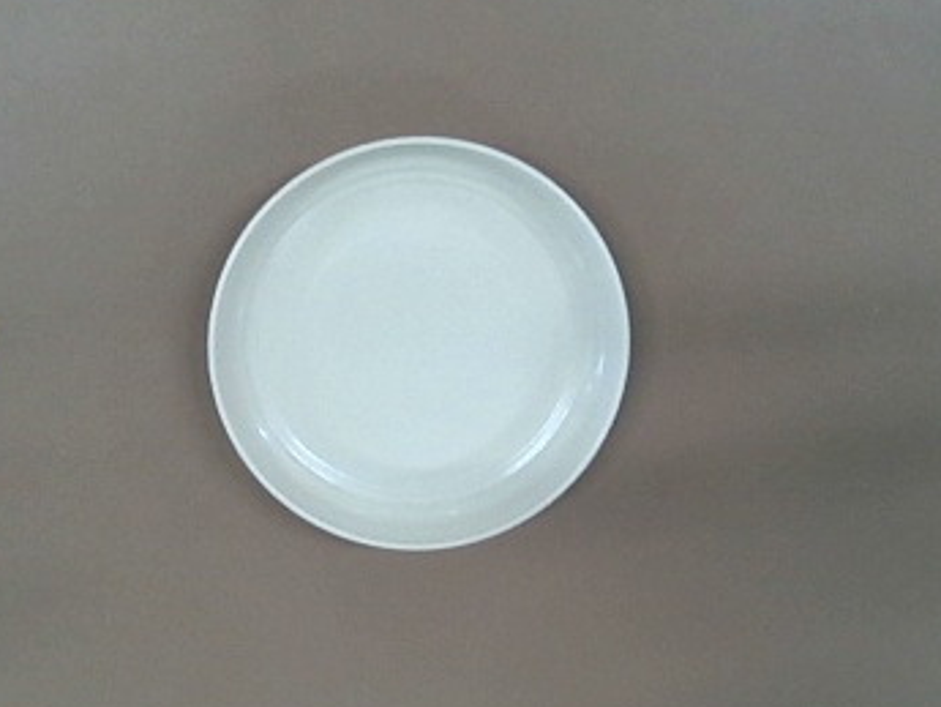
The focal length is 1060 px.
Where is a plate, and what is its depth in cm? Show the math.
Position in the image: (421, 328)
Edge pixels: (212, 362), (628, 324)
Size in pixels = sqrt((628 - 212)^2 + (362 - 324)^2) = 418 px
Real size ≈ 19.7 cm
Distance from the camera = focal length * real size / size in pixels = 1060 * 19.7 / 418 = 50.0 cm
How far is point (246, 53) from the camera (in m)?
0.483
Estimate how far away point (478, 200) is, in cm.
49.6
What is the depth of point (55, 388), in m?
0.519
